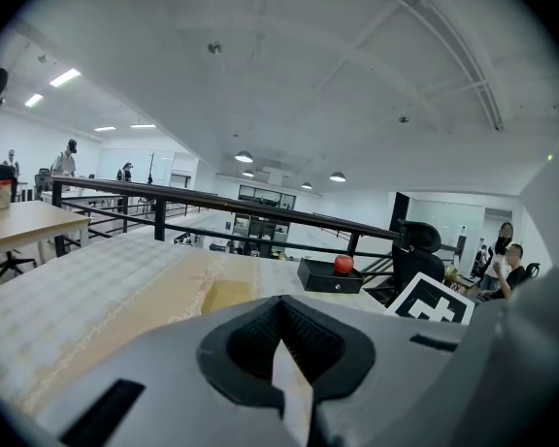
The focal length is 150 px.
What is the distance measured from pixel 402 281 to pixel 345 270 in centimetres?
72.7

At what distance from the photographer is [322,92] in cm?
241.7

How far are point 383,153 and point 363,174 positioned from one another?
3.603ft

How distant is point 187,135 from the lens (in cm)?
296.8

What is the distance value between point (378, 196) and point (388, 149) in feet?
5.393

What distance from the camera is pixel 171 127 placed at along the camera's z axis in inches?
91.01

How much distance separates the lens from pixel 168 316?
24.8 centimetres

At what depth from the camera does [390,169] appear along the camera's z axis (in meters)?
3.600

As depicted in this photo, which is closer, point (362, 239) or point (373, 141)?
point (362, 239)

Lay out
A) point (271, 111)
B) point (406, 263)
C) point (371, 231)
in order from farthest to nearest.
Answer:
1. point (271, 111)
2. point (371, 231)
3. point (406, 263)

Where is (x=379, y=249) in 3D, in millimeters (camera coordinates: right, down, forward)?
(2196, 573, 2829)

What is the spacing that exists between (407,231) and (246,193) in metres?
6.949

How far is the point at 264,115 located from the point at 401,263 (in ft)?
13.976

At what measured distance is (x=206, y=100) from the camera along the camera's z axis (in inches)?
101.73

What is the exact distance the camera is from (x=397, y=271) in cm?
89.5

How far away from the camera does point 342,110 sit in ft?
9.143

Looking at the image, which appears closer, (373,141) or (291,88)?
(291,88)

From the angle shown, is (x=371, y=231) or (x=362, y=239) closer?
(x=371, y=231)

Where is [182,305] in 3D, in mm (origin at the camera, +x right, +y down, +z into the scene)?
(-239, 206, 296)

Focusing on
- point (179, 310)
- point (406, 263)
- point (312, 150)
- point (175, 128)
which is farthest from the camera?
point (312, 150)

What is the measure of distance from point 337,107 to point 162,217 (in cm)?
389.7

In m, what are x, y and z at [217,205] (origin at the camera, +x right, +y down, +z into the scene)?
(-0.369, -0.111, 0.836)

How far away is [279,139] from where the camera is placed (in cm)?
443.2
